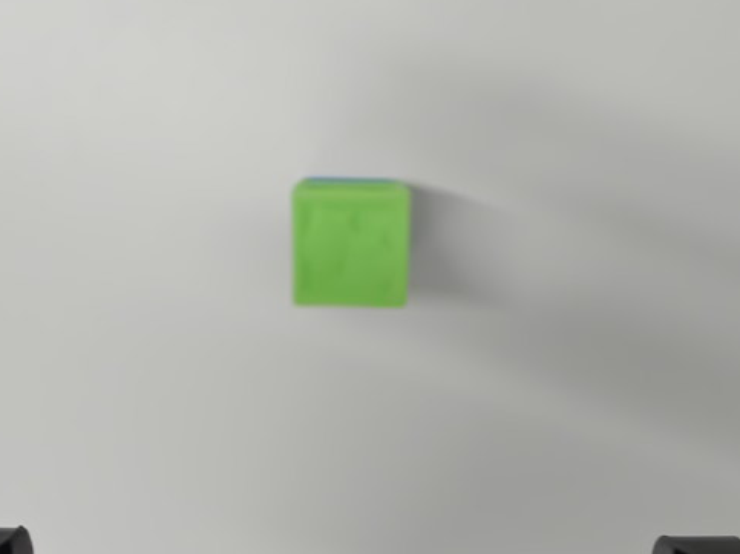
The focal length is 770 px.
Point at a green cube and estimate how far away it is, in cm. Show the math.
Position in the image: (351, 224)
Edge pixels: (294, 242), (408, 242)
Apparent size = 408 − 294 = 114 px
Real size ≈ 5.2 cm
Distance from the camera = focal length × real size / apparent size = 770 × 5.2 / 114 = 35.1 cm
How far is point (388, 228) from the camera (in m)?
0.356
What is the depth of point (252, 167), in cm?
44.8
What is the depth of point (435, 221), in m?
0.456
